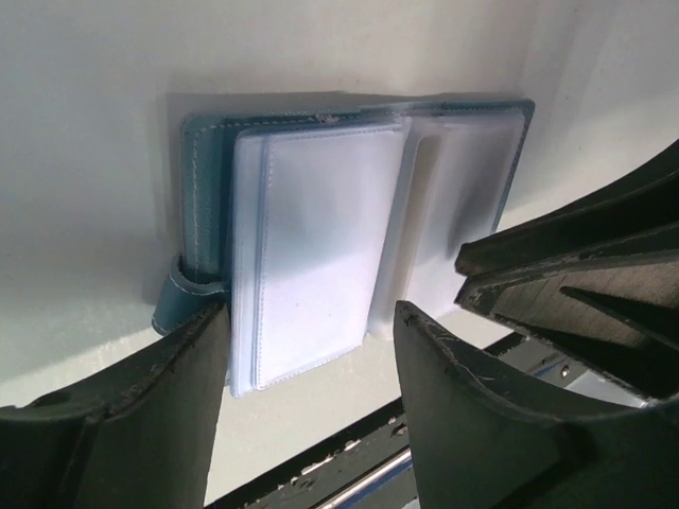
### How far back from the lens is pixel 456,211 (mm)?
195 millimeters

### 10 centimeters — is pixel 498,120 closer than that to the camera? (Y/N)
N

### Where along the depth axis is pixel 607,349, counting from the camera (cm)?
17.8 centimeters

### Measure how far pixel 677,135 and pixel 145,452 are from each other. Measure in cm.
39.6 centimeters

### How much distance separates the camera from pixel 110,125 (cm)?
10.8 centimeters

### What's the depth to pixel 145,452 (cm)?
7.4 centimeters

